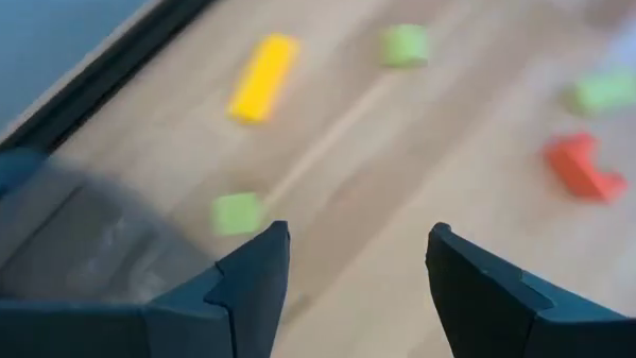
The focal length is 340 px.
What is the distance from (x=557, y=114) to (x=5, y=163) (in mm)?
444

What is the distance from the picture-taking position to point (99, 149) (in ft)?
0.917

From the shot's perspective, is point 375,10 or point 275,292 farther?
point 375,10

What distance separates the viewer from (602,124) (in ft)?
1.096

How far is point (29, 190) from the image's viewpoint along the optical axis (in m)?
0.266

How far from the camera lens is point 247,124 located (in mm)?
295

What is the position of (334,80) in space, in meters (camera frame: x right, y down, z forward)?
(0.015, -0.088, 0.306)

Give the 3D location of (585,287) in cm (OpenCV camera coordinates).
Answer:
(25.7, 10.4, 32.1)

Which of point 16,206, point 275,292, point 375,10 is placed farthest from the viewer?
point 375,10

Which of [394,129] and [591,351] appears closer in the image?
[591,351]

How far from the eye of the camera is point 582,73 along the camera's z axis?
1.098 feet

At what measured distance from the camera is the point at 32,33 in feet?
0.911

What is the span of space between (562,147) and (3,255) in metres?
0.476

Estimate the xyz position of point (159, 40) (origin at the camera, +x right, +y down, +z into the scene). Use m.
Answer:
(-0.130, -0.113, 0.283)

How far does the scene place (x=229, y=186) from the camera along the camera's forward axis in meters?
0.291

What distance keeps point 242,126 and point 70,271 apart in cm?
17.7

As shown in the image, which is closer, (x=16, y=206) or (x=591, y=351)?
(x=591, y=351)

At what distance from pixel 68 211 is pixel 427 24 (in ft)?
1.143

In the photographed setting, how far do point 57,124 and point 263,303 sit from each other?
0.279 metres

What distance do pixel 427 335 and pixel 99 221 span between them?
293 millimetres

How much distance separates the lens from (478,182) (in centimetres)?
31.6

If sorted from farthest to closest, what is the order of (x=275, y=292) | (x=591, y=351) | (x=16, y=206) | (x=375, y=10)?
(x=375, y=10)
(x=16, y=206)
(x=275, y=292)
(x=591, y=351)

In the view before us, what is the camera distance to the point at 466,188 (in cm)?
31.4
